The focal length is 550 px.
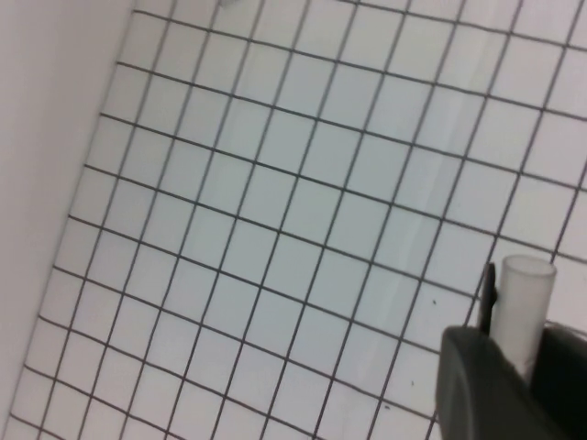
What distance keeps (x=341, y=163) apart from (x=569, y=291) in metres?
0.190

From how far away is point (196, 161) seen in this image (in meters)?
0.483

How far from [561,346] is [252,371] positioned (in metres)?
0.379

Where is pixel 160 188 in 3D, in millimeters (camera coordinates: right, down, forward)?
(-114, -35, 492)

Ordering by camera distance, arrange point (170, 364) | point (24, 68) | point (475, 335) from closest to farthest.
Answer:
1. point (475, 335)
2. point (24, 68)
3. point (170, 364)

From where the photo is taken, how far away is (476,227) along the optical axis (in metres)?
0.414

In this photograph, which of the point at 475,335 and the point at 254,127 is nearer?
the point at 475,335

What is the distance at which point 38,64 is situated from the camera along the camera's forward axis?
41.5 cm

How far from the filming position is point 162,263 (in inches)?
19.15

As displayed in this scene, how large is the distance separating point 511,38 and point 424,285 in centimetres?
19.5

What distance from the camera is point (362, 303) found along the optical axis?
434 mm

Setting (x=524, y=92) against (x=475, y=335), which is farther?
(x=524, y=92)

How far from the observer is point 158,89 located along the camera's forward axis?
497mm

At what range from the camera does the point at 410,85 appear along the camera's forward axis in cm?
43.5

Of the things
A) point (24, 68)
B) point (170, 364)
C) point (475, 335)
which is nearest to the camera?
point (475, 335)

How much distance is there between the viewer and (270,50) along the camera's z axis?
0.470 metres

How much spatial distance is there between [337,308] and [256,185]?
122 millimetres

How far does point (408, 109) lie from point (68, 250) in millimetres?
327

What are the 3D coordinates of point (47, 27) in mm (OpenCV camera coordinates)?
(-178, -146, 409)

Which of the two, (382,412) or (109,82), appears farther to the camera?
(109,82)

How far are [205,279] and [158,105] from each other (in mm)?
161

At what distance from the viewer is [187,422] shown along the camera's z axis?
47.0cm

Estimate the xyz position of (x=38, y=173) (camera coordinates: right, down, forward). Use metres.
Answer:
(-0.206, -0.044, 0.457)
